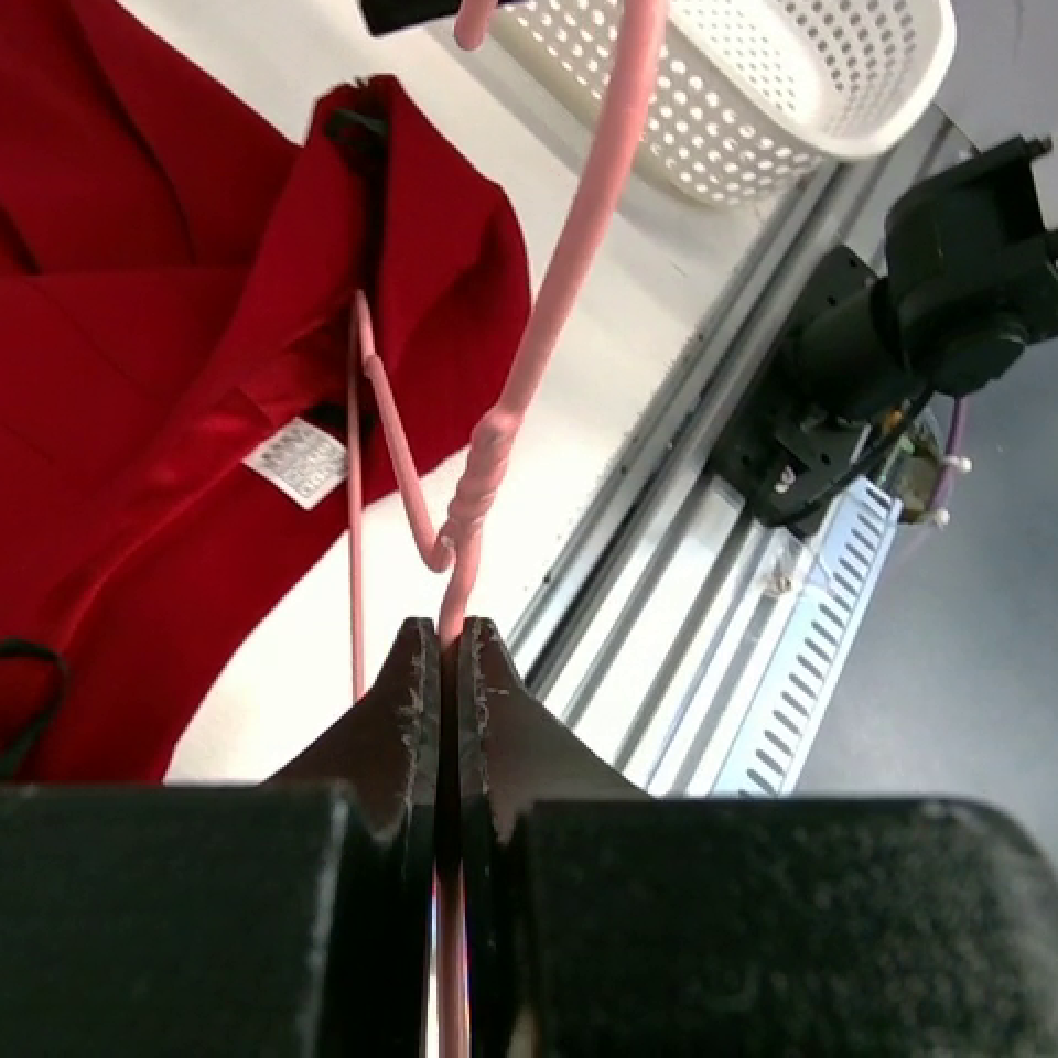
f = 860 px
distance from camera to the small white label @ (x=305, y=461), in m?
0.318 metres
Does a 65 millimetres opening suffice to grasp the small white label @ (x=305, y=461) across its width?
yes
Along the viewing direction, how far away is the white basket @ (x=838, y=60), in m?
0.555 metres
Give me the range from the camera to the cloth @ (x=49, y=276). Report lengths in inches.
12.1 inches
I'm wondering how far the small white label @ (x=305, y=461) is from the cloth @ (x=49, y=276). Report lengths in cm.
11.2 centimetres
